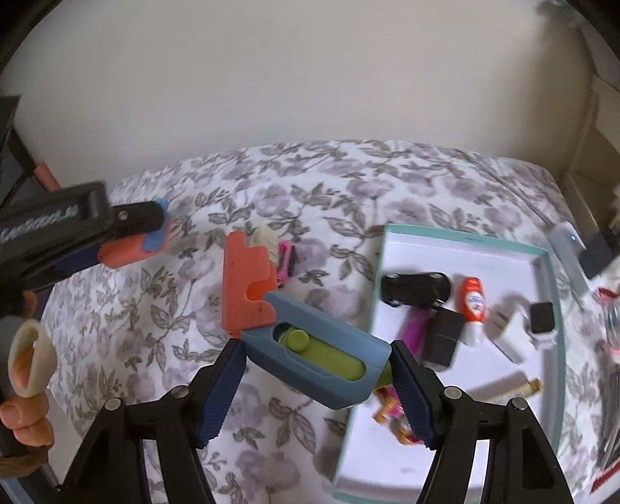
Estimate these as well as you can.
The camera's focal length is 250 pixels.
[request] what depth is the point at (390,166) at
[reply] 39.2 centimeters
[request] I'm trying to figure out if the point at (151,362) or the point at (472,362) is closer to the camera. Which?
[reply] The point at (472,362)
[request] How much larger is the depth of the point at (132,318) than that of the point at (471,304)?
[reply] 10.6 centimeters
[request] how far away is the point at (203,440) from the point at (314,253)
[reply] 27.1 centimeters
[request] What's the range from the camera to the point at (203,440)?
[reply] 5.7 centimeters
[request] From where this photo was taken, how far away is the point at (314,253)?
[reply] 31.9 centimeters
